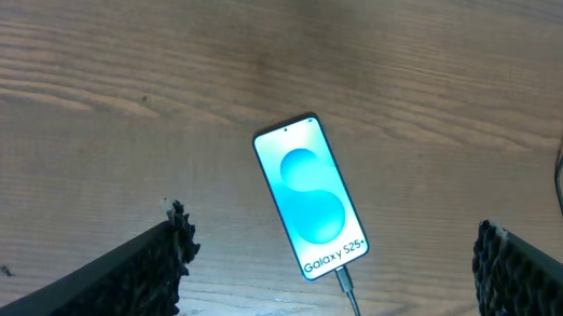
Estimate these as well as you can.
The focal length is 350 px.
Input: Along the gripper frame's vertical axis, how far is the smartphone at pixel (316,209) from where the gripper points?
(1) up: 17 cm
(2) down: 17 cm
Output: (2) down: 17 cm
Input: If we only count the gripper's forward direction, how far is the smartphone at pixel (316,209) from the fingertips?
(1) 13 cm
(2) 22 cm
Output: (2) 22 cm
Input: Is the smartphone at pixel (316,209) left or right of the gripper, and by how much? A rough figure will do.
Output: left: 2 cm
